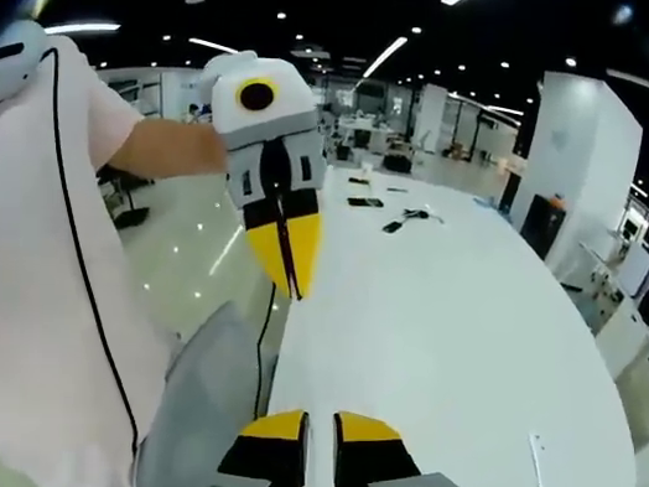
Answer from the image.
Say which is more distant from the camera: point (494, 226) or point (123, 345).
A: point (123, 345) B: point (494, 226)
B
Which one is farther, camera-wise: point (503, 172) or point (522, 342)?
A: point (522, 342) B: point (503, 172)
B
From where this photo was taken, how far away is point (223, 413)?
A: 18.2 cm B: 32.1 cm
B
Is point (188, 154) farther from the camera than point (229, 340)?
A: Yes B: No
B
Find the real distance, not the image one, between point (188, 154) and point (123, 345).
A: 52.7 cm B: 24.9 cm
B
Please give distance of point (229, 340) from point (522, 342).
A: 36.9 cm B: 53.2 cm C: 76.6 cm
C
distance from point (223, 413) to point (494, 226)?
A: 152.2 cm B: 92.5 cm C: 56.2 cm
A
